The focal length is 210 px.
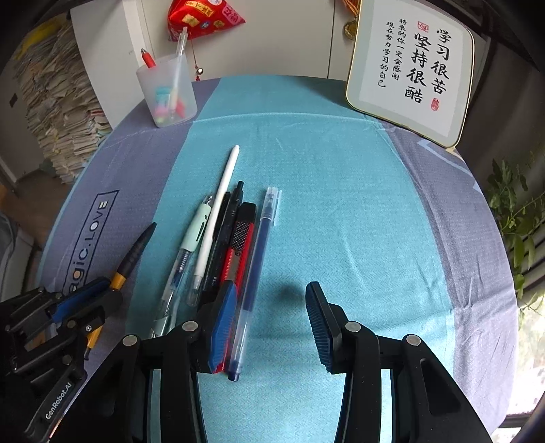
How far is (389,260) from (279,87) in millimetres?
310

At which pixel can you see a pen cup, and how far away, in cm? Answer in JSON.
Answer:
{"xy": [167, 95], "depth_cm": 20.1}

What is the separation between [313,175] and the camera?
18.2 cm

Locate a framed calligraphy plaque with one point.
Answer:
(412, 72)

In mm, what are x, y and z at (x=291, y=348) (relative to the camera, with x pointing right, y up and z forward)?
(13, -70, 114)

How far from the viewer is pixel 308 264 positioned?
5.56 inches

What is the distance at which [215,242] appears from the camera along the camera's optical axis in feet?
0.48

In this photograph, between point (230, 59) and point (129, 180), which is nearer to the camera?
point (129, 180)

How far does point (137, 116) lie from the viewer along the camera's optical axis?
0.27 meters

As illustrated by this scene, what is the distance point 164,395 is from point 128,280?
123mm

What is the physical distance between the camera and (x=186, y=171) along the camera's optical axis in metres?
0.19

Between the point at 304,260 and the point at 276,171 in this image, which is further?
the point at 276,171

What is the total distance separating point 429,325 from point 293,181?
164 millimetres

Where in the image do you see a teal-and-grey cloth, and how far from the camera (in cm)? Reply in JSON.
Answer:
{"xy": [341, 191], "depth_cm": 17.3}

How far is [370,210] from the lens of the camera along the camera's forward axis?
0.16 meters

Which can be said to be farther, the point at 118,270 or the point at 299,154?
the point at 299,154

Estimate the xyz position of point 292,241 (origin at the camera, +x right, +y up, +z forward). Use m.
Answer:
(0.015, -0.006, 0.150)

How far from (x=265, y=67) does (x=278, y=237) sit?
56.7 cm

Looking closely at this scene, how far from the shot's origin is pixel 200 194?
174 millimetres

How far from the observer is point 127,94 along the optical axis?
1.479ft
